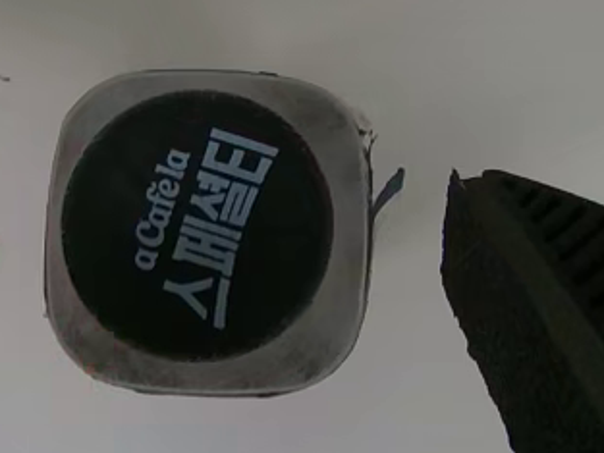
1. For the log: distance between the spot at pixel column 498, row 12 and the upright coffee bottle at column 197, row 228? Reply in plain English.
A straight line from the spot at pixel column 498, row 12 to the upright coffee bottle at column 197, row 228 would be 8.3 in long.
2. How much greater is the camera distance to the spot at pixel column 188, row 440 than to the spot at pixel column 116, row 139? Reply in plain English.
The spot at pixel column 188, row 440 sits deeper in the scene than the spot at pixel column 116, row 139, by 6.3 in.
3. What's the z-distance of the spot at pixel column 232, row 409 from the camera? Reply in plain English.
In camera coordinates, the spot at pixel column 232, row 409 has a depth of 10.6 in.
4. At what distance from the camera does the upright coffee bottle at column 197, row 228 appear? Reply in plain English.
The estimated depth of the upright coffee bottle at column 197, row 228 from the camera is 4.2 in.
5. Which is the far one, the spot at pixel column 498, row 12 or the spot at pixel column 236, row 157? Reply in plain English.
Checking the spot at pixel column 498, row 12 against the spot at pixel column 236, row 157, the farther from the camera turns out to be the spot at pixel column 498, row 12.
